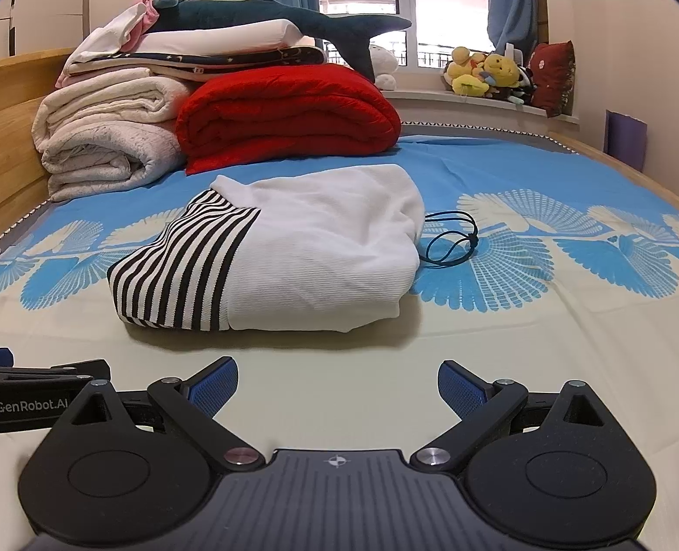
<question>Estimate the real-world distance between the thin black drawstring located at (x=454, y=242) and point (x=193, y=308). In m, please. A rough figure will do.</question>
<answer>Approx. 0.31 meters.</answer>
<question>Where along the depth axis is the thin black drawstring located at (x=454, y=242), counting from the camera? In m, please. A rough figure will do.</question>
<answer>Approx. 0.39 meters.</answer>
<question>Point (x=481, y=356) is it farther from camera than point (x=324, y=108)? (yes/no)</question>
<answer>No.</answer>
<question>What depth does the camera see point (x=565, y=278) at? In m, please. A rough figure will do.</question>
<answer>Approx. 0.32 meters.</answer>
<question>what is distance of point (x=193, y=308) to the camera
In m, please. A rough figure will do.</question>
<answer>Approx. 0.25 meters.</answer>
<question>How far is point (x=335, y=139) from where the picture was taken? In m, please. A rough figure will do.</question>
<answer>Approx. 0.75 meters.</answer>
